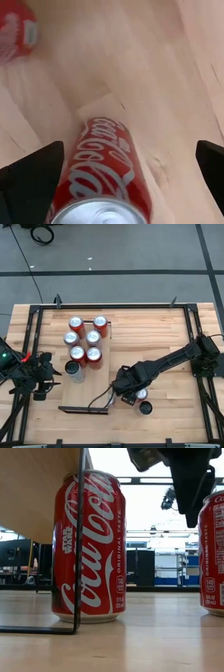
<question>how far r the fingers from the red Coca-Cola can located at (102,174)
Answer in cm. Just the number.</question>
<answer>2.3</answer>
